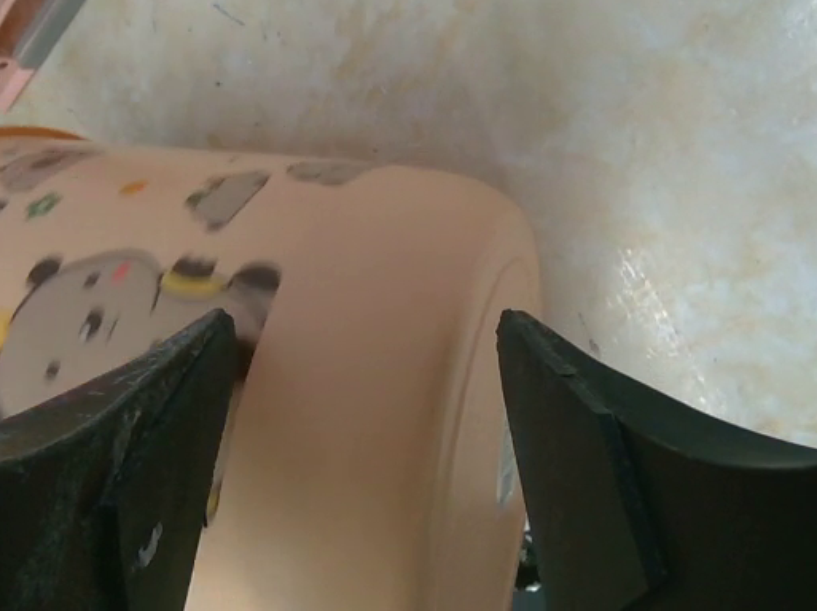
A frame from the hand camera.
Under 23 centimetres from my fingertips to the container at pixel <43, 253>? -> Yes
